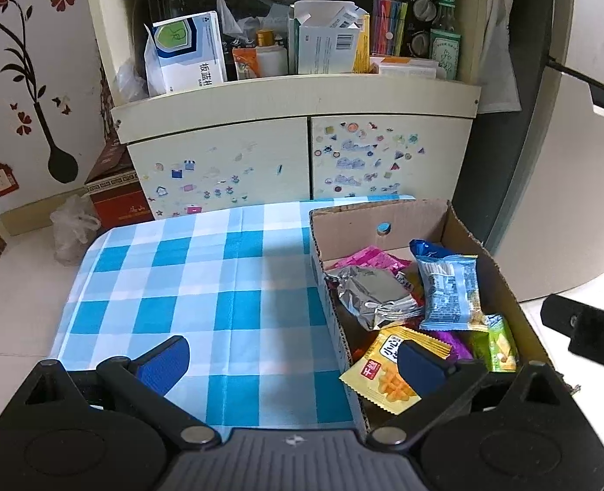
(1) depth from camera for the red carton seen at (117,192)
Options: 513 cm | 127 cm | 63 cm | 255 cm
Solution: 63 cm
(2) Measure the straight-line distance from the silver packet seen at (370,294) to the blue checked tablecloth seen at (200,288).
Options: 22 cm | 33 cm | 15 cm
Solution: 22 cm
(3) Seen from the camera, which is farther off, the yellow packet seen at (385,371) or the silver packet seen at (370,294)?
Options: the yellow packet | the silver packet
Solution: the silver packet
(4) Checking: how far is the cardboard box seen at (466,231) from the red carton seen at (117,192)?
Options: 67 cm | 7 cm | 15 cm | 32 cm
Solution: 67 cm
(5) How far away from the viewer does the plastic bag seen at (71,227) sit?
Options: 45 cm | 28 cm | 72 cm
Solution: 72 cm
